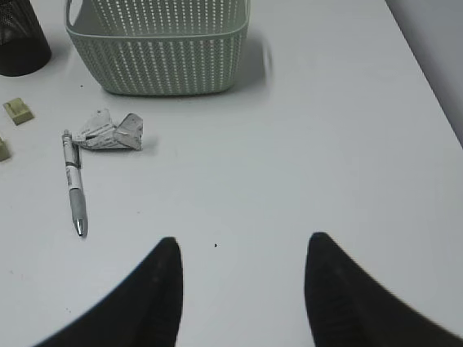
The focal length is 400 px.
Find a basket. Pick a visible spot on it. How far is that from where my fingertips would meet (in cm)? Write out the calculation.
Where the fingertips would meet: pixel (245, 264), depth ~ 12.1 cm
Basket: pixel (158, 45), depth ~ 43.2 cm
Ahead = object depth - fingertip depth = 43.2 - 12.1 = 31.1 cm
Right of the fingertips ~ -9.7 cm
Down from the fingertips ~ -17.0 cm
Total distance = sqrt(ahead**2 + right**2 + down**2) = sqrt(31.1**2 + (-9.7)**2 + (-17.0)**2) = 36.7 cm
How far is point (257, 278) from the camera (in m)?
0.353
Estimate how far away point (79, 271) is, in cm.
35.7
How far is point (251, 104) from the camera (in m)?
0.496
